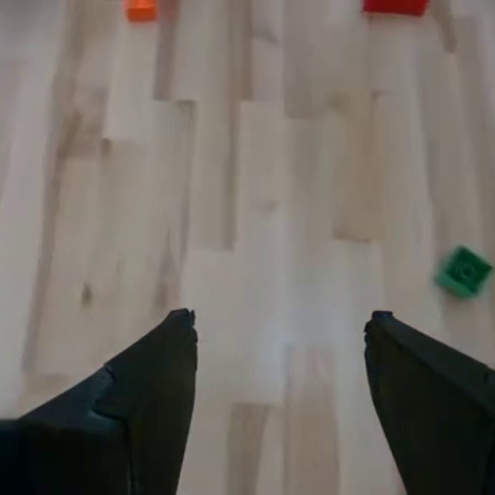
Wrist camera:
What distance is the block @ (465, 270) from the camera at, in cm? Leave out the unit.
36.9

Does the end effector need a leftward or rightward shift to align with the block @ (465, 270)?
right

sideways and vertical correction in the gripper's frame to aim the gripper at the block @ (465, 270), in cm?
right 17.5; down 8.5

